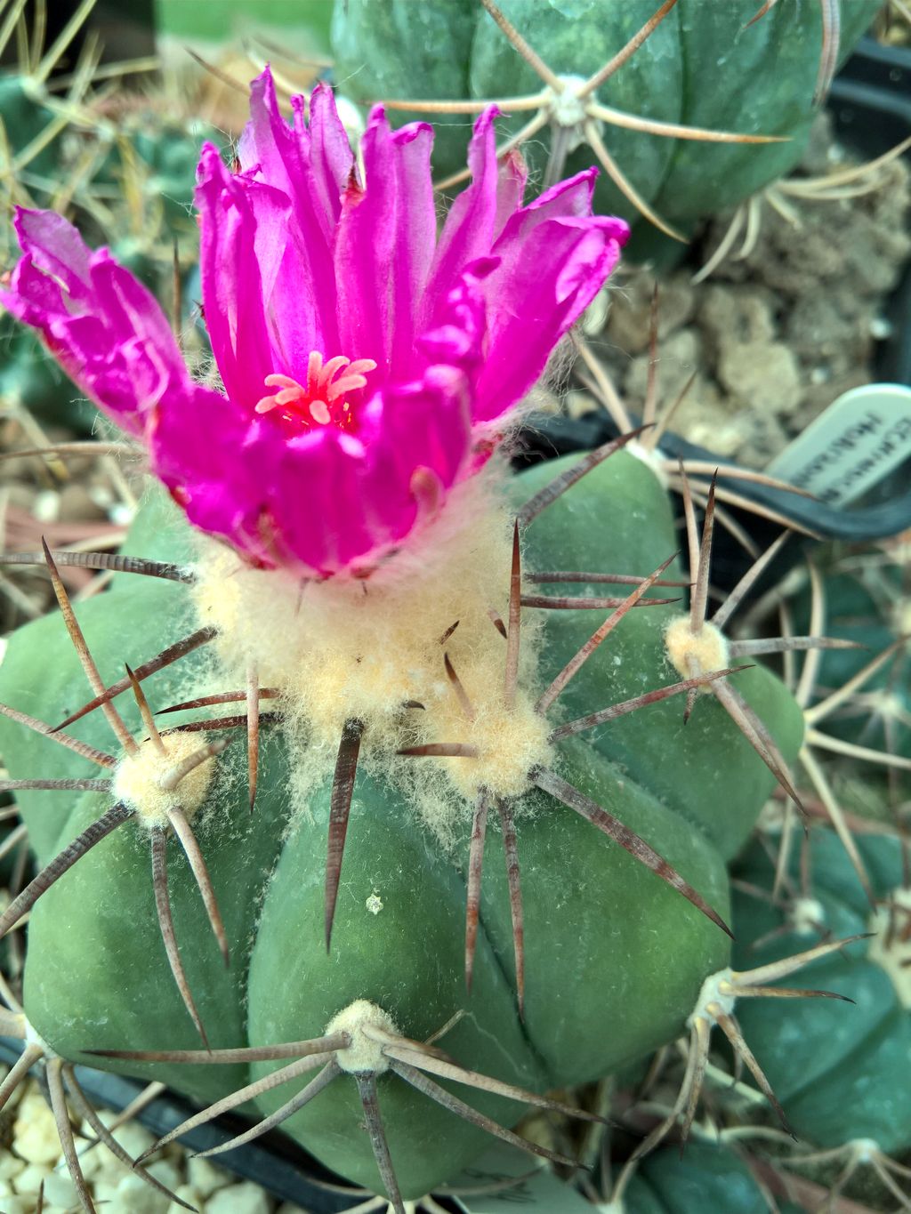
Edge to edge, the white woolly areole near column 391, row 651 spans 3.3 centimetres.
To fit around the magenta petal near column 237, row 275, the fingers should spread 0.6 centimetres.
Lengthwise, the pink stigma comes in at around 1.1 centimetres.
